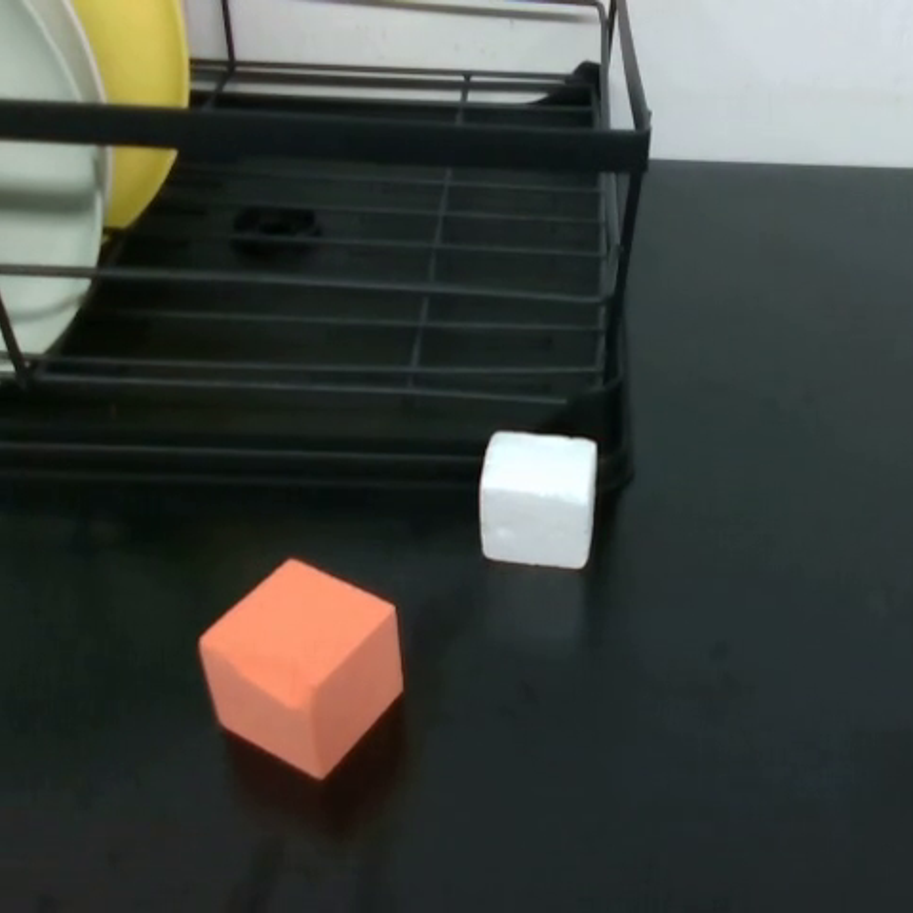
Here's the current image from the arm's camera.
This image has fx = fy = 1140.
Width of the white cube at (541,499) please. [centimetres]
The white cube at (541,499): about 3.2 cm.
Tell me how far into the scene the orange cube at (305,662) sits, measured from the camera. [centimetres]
Depth: 25.9 cm.
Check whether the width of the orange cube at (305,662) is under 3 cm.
no
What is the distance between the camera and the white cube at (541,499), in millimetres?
Estimated at 317 mm.
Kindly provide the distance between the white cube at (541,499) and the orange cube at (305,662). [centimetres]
Approximately 8.4 cm.
